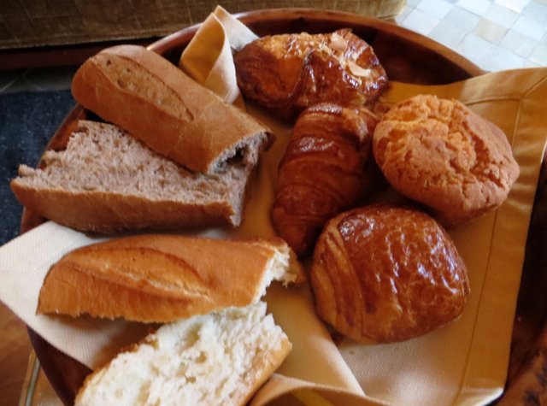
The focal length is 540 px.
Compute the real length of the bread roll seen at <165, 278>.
5.4 inches
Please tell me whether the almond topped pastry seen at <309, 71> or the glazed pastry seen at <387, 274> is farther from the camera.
The almond topped pastry
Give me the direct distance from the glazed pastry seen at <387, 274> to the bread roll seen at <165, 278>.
4.6 inches
